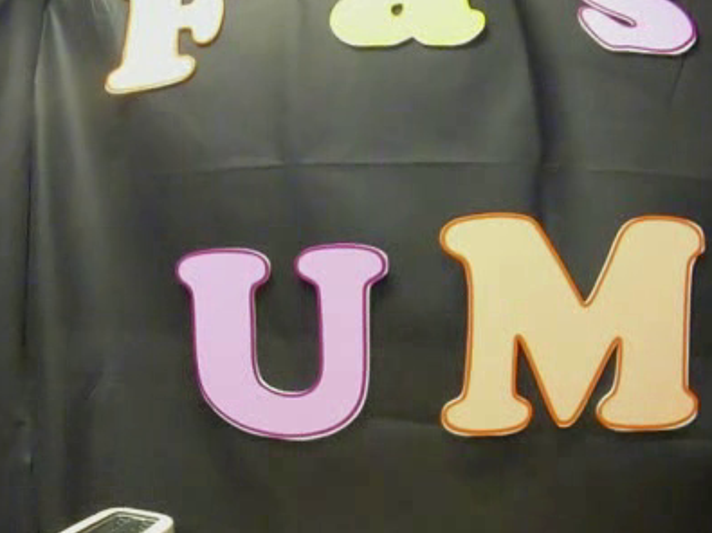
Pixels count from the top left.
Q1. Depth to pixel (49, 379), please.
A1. I'd estimate 81.3 cm.

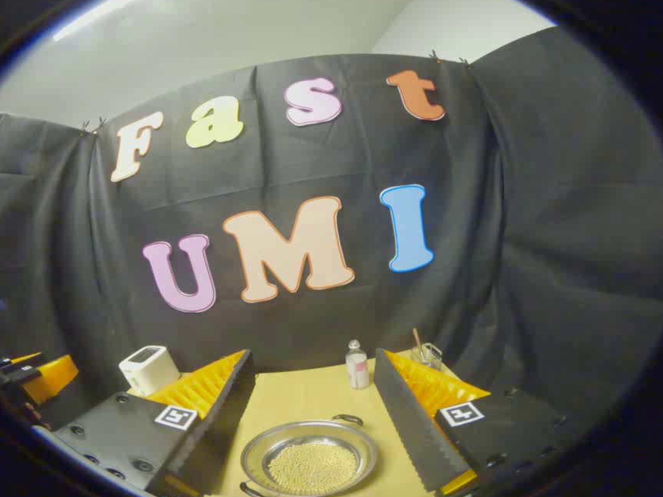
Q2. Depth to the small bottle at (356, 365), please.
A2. I'd estimate 66.2 cm.

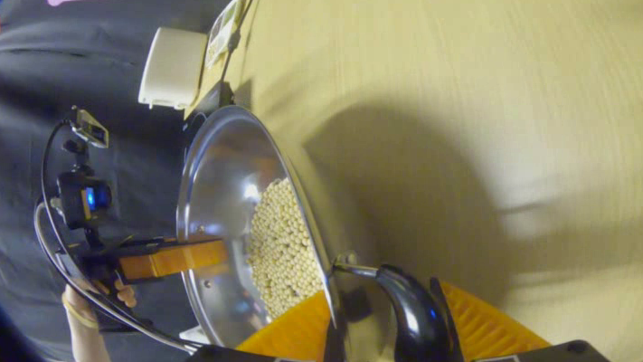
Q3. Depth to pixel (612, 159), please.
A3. I'd estimate 10.5 cm.

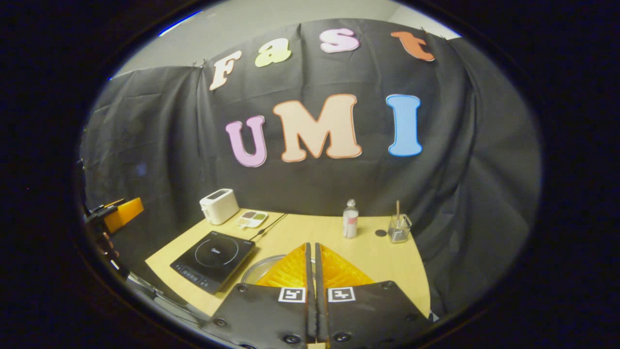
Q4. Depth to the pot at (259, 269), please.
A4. I'd estimate 40.8 cm.

